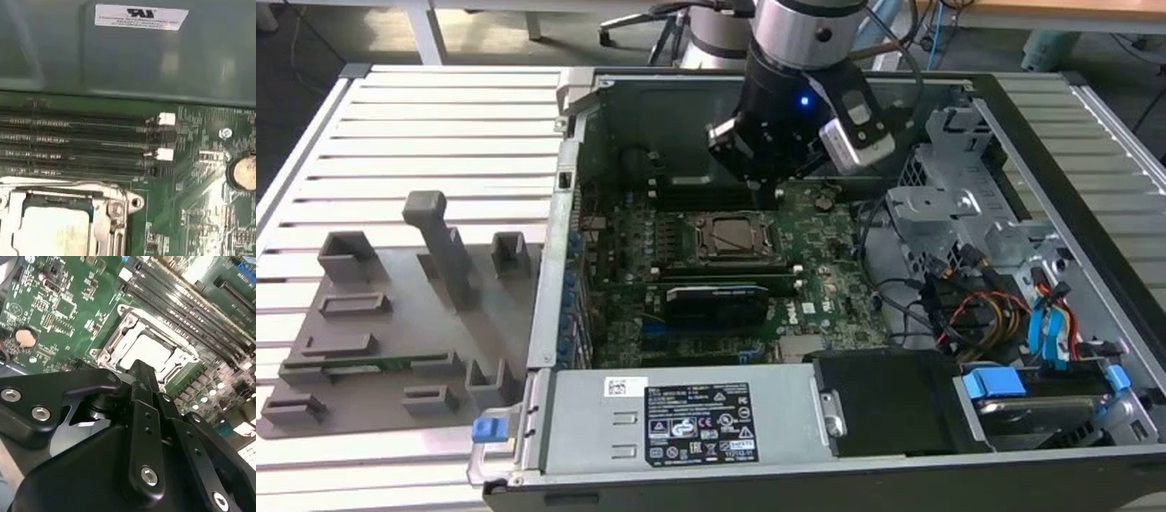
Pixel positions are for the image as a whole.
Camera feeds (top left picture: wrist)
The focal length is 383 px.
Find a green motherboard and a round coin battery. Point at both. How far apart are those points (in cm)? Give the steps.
Green motherboard: pixel (217, 236), depth ≈ 23.3 cm
Round coin battery: pixel (246, 171), depth ≈ 23.0 cm
Gap across the image ≈ 4.3 cm
Depth gap = 23.3 − 23.0 = 0.3 cm
Straight-line distance = √(gap across the image² + depth gap²) = √(4.3² + 0.3²) = 4.3 cm
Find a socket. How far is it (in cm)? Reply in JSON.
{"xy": [54, 245], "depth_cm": 22.7}
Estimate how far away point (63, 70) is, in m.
0.201
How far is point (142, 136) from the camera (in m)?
0.236
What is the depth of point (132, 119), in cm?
23.7
